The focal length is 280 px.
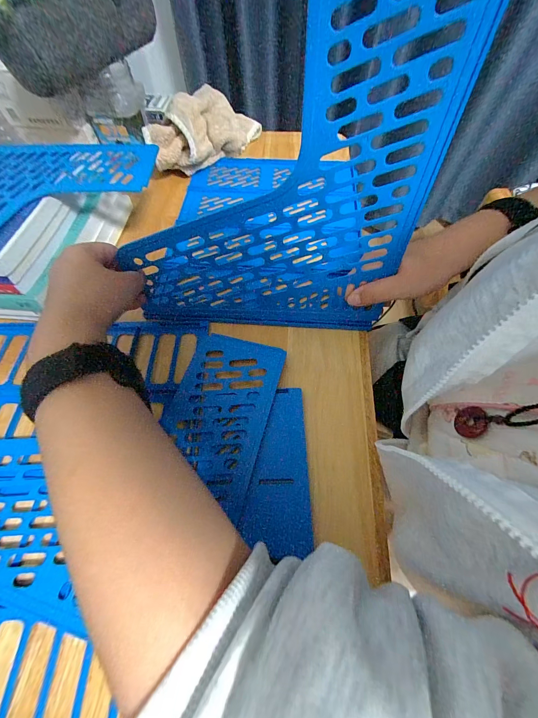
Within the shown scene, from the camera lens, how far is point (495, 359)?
0.488 feet

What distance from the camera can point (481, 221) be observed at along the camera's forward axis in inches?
9.99

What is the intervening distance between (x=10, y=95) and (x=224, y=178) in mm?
288

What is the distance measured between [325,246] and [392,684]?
0.25 metres

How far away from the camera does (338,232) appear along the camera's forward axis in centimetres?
23.1

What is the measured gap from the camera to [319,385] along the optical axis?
291 millimetres

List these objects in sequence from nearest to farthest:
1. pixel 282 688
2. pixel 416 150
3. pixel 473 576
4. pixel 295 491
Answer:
pixel 282 688
pixel 473 576
pixel 416 150
pixel 295 491

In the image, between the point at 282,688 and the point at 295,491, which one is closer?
the point at 282,688

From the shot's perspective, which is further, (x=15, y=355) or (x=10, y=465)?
(x=15, y=355)

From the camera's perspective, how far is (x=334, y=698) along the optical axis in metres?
0.08

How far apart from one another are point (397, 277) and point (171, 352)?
23.8 cm

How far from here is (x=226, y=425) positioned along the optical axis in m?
0.26

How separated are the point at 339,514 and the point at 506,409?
0.14m

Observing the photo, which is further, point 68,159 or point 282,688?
point 68,159

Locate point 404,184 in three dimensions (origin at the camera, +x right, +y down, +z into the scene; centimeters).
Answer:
(9.6, -12.4, 19.7)

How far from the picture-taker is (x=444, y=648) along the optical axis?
0.306 ft

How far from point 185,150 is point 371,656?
539 millimetres

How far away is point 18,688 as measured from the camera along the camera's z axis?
7.60 inches

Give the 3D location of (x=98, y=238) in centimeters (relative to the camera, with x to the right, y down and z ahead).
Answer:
(-21.8, -15.5, 35.9)

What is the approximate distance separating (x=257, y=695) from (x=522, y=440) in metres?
0.17

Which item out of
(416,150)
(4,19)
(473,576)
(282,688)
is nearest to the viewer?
(282,688)

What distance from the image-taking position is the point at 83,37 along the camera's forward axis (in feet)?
1.05

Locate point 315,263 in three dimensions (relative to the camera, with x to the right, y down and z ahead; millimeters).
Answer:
(42, -88, 258)
